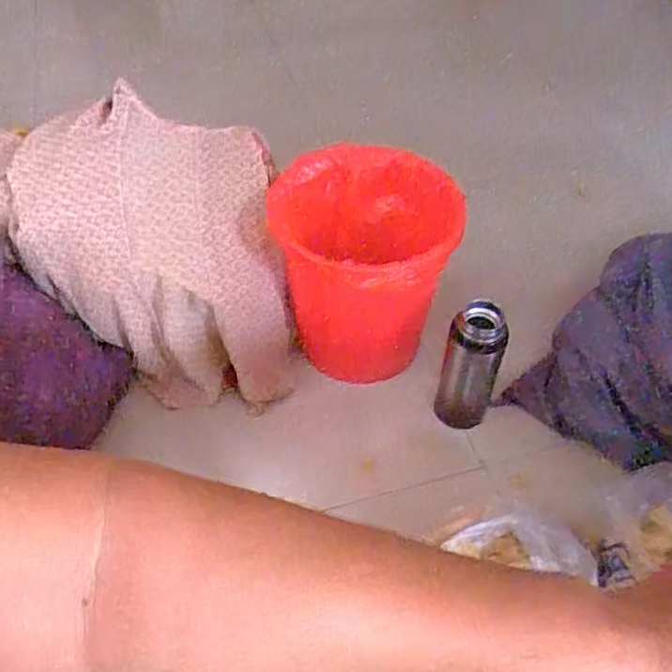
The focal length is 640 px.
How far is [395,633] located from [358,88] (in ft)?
3.88

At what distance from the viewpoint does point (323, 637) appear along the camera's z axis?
9.85 inches

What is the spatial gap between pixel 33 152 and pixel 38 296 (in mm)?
196

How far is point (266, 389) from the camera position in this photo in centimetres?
94.6

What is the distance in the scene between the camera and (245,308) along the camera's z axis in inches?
34.48

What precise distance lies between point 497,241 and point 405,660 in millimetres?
1059

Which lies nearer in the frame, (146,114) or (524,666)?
(524,666)

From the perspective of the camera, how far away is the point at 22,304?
0.88 metres

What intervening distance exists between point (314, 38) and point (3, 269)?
647mm

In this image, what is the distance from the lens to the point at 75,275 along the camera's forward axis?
0.84 m

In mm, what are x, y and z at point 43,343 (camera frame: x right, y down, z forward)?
(-414, 11, 907)

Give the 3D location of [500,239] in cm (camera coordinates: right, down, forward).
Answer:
(31.4, -18.4, 122.1)

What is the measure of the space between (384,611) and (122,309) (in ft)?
2.34

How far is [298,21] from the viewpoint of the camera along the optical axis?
1049mm

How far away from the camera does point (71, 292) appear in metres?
0.86

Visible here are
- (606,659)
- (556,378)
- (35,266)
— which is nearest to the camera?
(606,659)

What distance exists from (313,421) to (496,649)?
28.12 inches

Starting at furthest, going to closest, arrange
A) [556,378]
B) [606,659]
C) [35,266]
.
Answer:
1. [556,378]
2. [35,266]
3. [606,659]

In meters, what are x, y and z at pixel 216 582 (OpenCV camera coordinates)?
(-0.046, 0.096, 0.248)

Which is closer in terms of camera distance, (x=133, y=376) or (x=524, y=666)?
(x=524, y=666)

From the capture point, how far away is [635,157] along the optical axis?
1.05 metres

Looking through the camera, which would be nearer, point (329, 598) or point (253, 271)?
point (329, 598)

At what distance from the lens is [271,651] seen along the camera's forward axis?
25.3 centimetres
